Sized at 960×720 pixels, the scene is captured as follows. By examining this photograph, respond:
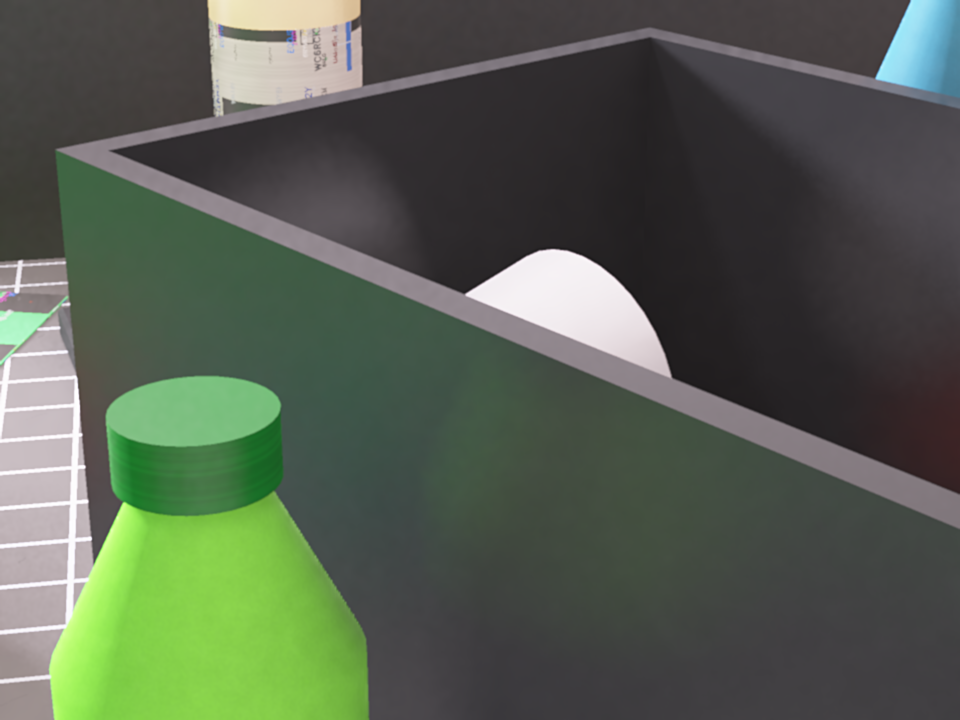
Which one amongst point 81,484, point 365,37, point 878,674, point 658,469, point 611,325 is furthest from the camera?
point 365,37

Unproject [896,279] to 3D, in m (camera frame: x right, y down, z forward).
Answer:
(0.112, -0.022, 0.507)

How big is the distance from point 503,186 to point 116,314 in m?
0.134

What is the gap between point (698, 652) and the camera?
314mm

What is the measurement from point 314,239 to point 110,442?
78 millimetres

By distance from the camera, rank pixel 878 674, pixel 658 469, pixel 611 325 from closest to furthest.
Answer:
pixel 878 674
pixel 658 469
pixel 611 325

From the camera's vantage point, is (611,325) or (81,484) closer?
(611,325)

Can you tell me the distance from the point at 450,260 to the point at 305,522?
14.4 cm

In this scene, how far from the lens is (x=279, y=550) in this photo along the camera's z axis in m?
0.329

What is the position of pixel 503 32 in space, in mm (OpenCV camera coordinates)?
(13, -174, 1002)

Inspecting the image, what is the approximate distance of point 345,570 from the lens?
393 millimetres

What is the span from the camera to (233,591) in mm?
322

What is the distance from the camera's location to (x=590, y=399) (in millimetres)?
319

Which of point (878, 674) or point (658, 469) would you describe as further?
point (658, 469)

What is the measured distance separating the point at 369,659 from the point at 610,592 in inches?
3.31

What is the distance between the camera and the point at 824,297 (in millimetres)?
528

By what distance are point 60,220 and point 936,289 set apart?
23.96 inches

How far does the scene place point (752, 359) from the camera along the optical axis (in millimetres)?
555

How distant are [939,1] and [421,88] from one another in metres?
0.167

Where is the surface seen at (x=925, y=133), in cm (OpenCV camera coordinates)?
(11.5, -5.9, 48.7)

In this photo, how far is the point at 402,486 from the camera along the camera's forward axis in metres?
0.369

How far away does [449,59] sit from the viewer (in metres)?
1.003

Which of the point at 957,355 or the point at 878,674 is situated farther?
the point at 957,355
